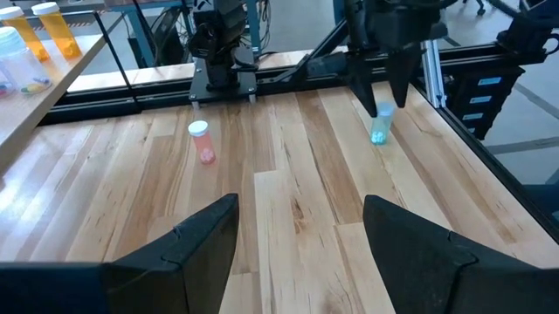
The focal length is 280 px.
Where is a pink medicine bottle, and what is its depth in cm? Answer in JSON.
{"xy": [198, 132], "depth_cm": 37.7}
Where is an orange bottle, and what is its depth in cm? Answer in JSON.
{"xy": [51, 18], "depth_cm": 33.6}
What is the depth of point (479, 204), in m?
0.334
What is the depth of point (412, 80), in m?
0.539
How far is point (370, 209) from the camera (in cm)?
10.0
